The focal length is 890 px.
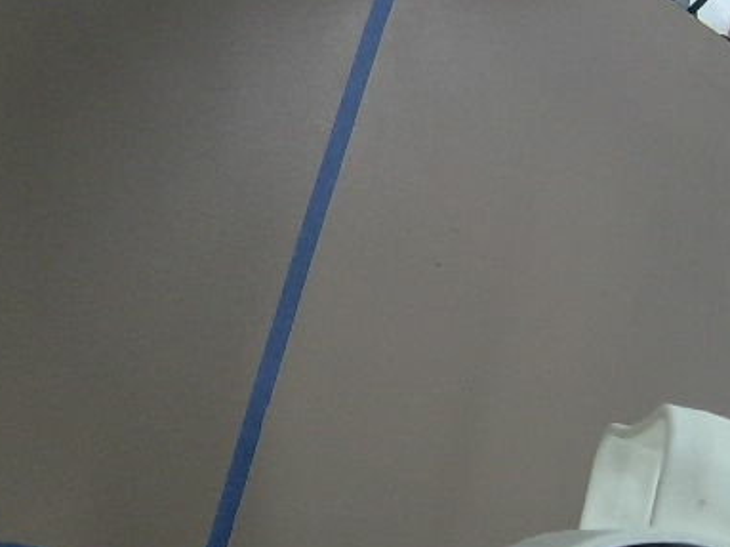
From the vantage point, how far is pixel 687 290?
55.0 centimetres

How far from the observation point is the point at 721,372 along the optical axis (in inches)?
22.15

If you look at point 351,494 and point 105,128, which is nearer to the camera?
point 105,128

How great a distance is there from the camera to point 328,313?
1.424 feet

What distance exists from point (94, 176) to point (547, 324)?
0.255 m

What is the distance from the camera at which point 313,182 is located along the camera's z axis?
43.3 cm

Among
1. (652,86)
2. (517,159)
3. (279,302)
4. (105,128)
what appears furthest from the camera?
(652,86)

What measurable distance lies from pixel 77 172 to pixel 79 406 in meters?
0.099

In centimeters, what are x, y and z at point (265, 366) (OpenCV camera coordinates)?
(-4.7, 4.4, 41.8)

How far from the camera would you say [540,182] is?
498 millimetres

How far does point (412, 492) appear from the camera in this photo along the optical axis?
0.452 m

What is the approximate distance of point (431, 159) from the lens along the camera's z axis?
465 millimetres

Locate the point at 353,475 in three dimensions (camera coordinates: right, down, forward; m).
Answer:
(-0.006, 0.101, 0.436)

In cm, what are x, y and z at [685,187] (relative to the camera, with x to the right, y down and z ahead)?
(20.0, -5.3, 55.2)

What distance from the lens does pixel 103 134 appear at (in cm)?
38.9

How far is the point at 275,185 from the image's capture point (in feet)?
1.392

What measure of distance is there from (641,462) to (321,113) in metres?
0.271

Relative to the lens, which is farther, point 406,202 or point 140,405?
point 406,202

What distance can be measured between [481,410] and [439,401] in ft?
0.090

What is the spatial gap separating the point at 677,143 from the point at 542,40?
0.117 m

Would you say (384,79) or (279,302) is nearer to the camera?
(279,302)

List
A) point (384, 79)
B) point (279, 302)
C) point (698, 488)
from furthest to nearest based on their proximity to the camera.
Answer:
point (384, 79)
point (279, 302)
point (698, 488)

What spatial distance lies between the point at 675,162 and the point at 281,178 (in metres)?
0.264
